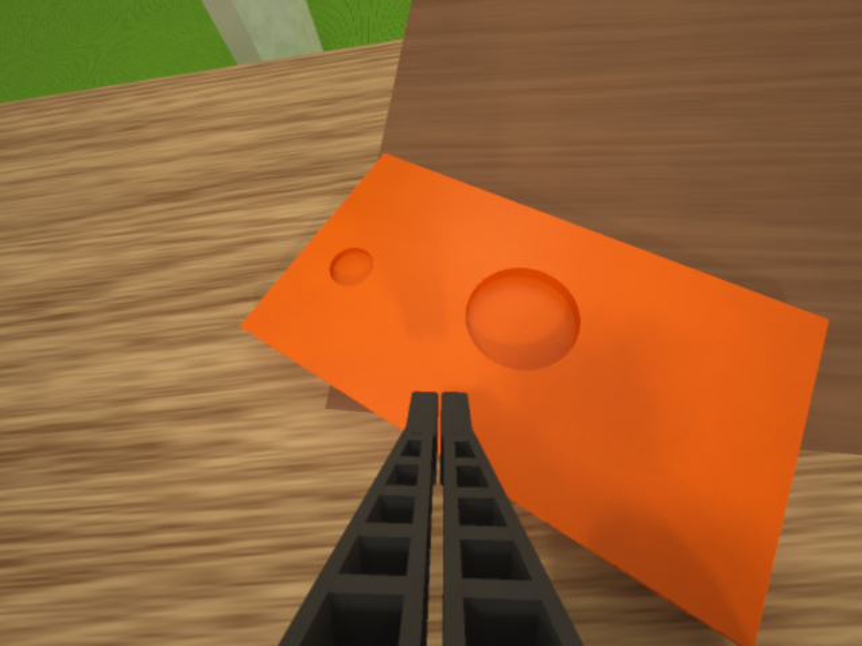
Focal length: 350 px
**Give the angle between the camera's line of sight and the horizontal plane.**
66°

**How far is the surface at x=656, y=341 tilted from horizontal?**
0°

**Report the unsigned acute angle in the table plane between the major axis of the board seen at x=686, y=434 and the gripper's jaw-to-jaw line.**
30°

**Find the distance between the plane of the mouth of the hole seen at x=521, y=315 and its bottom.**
0.8 centimeters

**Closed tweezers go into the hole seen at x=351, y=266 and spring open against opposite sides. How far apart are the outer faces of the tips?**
2.2 centimeters

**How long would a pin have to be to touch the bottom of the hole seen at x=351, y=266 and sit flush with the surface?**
0.4 centimeters

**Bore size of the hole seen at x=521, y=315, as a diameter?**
4.9 centimeters

